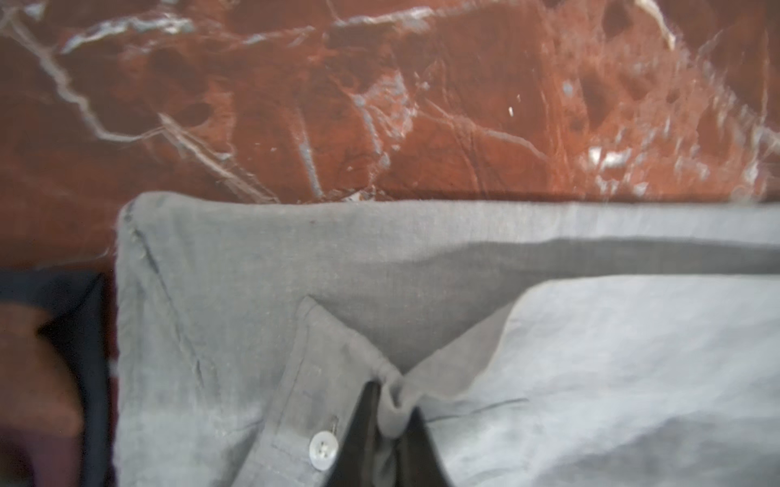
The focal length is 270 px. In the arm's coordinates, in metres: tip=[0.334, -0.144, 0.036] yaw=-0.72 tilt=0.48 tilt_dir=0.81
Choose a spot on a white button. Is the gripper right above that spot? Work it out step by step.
White button: pixel (323, 447)
Where the gripper would land: (384, 369)
Gap right in the image ≈ -0.025 m
Gap up in the image ≈ -0.026 m
Image right, in the arm's axes = (cos(yaw), sin(yaw)) = (cos(-0.72), sin(-0.72)) = (0.752, -0.659)
Image up, in the arm's axes = (-sin(yaw), cos(yaw)) = (0.659, 0.752)
Move = gap right × image right + gap up × image up = -0.025 × (0.752, -0.659) + (-0.026) × (0.659, 0.752) = (-0.036, -0.003) m
Target = tip + move = (0.334, -0.144) + (-0.036, -0.003) = (0.298, -0.147) m
Distance to move = √((-0.036)² + (-0.003)²) = 0.036 m
Lined up (within 0.02 m)? 0.036 ≥ 0.02, so no
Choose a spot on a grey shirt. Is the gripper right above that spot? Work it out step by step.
Grey shirt: pixel (575, 332)
Where the gripper would land: (384, 369)
Gap right in the image ≈ 0.076 m
Gap up in the image ≈ 0.017 m
Image right, in the arm's axes = (cos(yaw), sin(yaw)) = (cos(-0.72), sin(-0.72)) = (0.752, -0.659)
Image up, in the arm's axes = (-sin(yaw), cos(yaw)) = (0.659, 0.752)
Move = gap right × image right + gap up × image up = 0.076 × (0.752, -0.659) + 0.017 × (0.659, 0.752) = (0.068, -0.037) m
Target = tip + move = (0.334, -0.144) + (0.068, -0.037) = (0.402, -0.181) m
Distance to move = √(0.068² + (-0.037)²) = 0.077 m
Lined up (within 0.02 m)? 0.077 ≥ 0.02, so no
